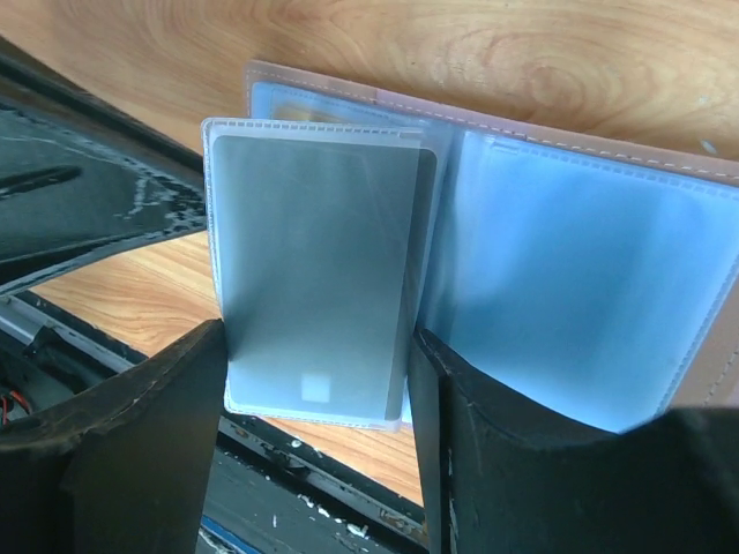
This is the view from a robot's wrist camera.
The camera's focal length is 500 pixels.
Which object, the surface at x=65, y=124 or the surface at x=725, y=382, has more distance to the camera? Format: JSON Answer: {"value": "surface at x=725, y=382"}
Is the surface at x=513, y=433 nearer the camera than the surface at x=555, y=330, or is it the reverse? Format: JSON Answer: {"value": "surface at x=513, y=433"}
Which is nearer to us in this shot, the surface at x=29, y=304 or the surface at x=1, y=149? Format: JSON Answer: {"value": "surface at x=1, y=149"}
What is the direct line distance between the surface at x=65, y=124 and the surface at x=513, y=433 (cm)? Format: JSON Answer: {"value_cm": 10.7}
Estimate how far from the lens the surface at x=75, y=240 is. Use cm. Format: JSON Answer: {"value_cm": 11.9}
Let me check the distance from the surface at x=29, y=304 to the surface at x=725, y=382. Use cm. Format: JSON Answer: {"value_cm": 33.9}
